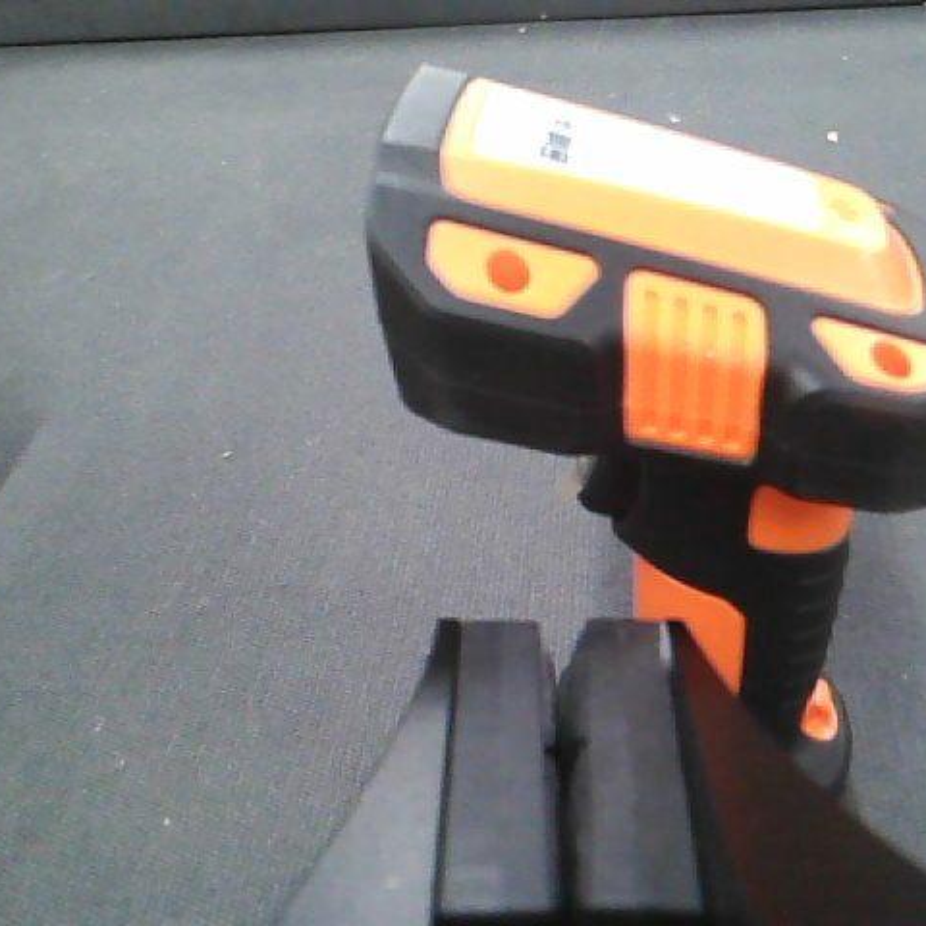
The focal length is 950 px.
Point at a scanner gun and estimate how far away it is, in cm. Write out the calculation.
Position in the image: (689, 292)
Opposite edges: (378, 305), (907, 510)
Span in pixels = √((907 − 378)² + (510 − 305)²) = 567 px
Physical span ≈ 8.5 cm
Distance from the camera = focal length × physical span ÷ span in pixels = 950 × 8.5 ÷ 567 = 14.2 cm
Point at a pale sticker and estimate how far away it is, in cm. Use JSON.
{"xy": [639, 163], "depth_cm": 15.2}
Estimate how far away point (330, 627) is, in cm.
31.1
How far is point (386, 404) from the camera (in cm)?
39.7
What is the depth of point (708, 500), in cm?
16.5
